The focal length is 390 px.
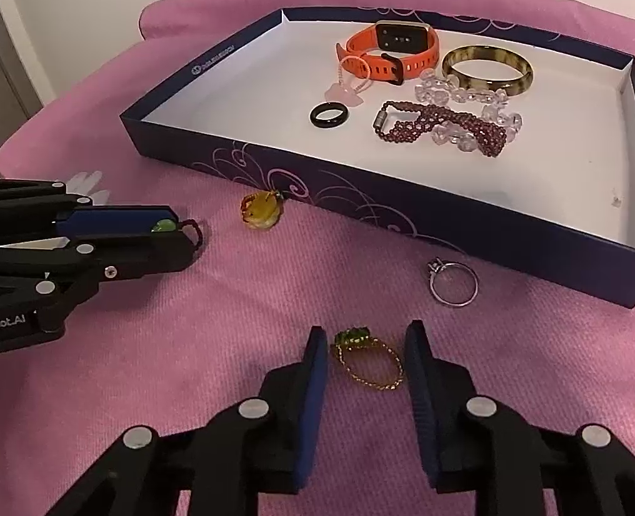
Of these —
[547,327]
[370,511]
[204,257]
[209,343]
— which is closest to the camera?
[370,511]

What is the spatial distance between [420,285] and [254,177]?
0.310 feet

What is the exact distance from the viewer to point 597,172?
0.495ft

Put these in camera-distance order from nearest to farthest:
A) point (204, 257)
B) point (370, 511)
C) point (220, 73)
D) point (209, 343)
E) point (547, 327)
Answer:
point (370, 511)
point (547, 327)
point (209, 343)
point (204, 257)
point (220, 73)

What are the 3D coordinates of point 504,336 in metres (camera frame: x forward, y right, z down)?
(0.119, 0.064, 0.028)

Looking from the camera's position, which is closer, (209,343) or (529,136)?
(209,343)

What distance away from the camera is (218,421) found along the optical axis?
7.6 centimetres

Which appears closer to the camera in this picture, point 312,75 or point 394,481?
point 394,481

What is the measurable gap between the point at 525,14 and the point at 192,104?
0.279 meters

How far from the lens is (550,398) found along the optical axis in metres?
0.102

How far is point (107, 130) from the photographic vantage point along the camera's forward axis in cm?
28.5

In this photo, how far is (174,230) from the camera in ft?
0.521

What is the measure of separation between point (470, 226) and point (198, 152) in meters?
0.143

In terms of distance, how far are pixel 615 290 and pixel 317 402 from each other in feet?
0.363

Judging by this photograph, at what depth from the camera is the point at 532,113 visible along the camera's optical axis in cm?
18.5

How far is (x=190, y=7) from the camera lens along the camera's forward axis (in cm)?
43.1

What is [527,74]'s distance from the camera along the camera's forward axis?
19.3 cm

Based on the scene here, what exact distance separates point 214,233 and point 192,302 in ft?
0.122

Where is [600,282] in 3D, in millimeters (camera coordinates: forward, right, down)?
(109, 100, 10)

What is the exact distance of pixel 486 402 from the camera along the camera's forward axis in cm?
7.5

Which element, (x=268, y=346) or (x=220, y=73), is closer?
(x=268, y=346)

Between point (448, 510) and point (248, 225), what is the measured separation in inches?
5.54

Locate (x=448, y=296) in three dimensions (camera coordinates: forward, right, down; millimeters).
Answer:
(134, 47, 14)
